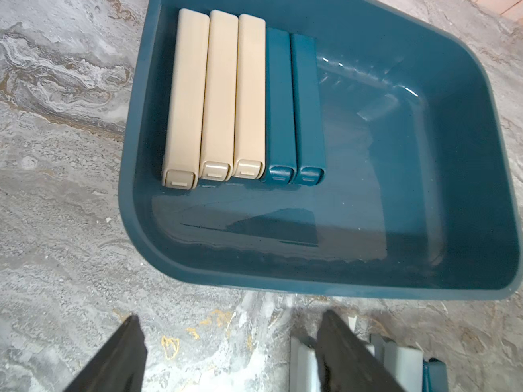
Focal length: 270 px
the beige bar located at 189,72 in-plane fingertip correction ... 1.4 inches to the left and 2.2 inches up
the beige bar located at 189,72 axial distance ahead of gripper ... 6.4 inches
